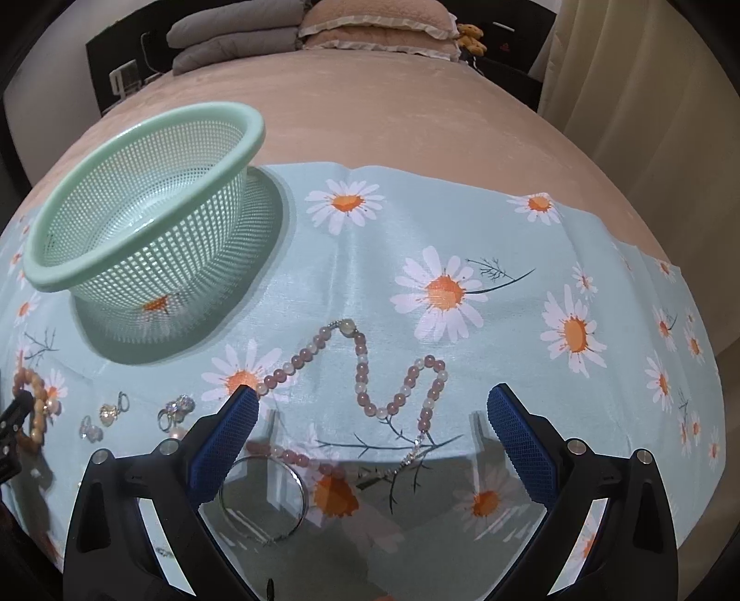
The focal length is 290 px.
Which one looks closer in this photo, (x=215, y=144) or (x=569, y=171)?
(x=215, y=144)

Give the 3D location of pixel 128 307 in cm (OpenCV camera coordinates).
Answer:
(-16.2, 0.0, 14.1)

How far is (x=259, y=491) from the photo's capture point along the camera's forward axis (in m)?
0.108

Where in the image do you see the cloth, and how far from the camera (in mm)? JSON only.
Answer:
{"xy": [462, 230], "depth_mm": 201}

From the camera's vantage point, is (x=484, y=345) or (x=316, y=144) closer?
(x=484, y=345)

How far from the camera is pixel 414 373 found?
14.9 centimetres

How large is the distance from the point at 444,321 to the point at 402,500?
4.04 inches

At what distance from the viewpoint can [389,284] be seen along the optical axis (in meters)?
0.175

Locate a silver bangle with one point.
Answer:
(263, 499)

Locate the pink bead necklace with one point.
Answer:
[361,370]

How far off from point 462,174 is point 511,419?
0.794 ft

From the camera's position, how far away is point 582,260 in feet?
0.640

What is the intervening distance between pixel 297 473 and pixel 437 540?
7.6 cm

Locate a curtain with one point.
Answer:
[648,93]

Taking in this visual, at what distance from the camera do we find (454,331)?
0.533ft

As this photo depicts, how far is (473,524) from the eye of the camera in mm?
103

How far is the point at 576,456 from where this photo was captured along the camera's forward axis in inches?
2.22

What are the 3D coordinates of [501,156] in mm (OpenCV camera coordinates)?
(165, -189, 292)

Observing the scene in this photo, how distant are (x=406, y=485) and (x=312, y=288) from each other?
0.123 meters

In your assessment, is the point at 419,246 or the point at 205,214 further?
the point at 419,246

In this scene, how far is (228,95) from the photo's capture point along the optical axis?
15.21 inches

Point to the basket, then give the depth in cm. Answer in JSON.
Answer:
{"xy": [138, 230], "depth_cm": 9.1}
